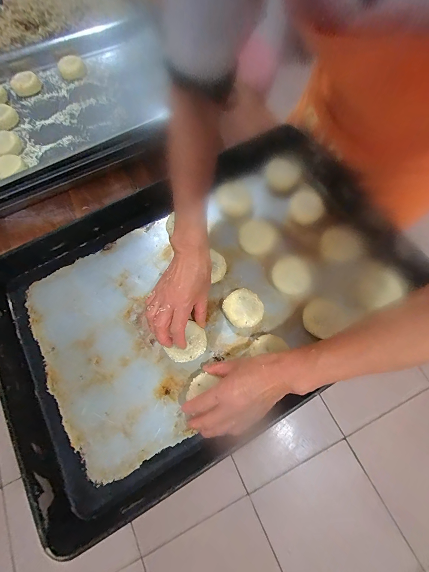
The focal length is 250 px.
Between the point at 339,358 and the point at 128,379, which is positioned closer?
the point at 339,358

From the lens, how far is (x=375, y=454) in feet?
3.46

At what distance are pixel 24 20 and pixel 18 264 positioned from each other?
73.3cm

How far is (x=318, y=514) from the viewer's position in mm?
981

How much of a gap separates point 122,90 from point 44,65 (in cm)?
21.6

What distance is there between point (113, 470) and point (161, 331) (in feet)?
0.63

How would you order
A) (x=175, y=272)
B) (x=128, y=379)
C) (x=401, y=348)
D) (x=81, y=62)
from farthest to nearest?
(x=81, y=62), (x=128, y=379), (x=175, y=272), (x=401, y=348)

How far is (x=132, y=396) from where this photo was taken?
0.36 meters

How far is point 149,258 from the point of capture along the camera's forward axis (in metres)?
0.43

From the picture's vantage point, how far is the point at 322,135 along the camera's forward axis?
1.496 feet

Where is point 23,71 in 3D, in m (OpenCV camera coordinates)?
(-0.464, -0.523, 0.611)

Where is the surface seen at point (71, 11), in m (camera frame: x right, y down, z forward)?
(-0.399, -0.768, 0.701)

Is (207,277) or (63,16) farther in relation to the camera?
(63,16)

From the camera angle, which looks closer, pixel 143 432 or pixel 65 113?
pixel 143 432

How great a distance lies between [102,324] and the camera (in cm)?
39.3

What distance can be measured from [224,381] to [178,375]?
95mm

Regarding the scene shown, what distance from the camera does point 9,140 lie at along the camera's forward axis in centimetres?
54.4

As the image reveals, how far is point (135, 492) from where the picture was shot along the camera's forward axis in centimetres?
30.5

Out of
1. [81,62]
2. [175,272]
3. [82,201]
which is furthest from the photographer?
[81,62]

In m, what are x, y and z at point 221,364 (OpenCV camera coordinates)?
(0.009, 0.106, 0.340)

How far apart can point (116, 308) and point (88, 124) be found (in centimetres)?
43.0

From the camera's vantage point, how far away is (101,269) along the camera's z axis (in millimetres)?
420

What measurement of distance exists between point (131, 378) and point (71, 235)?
0.820ft
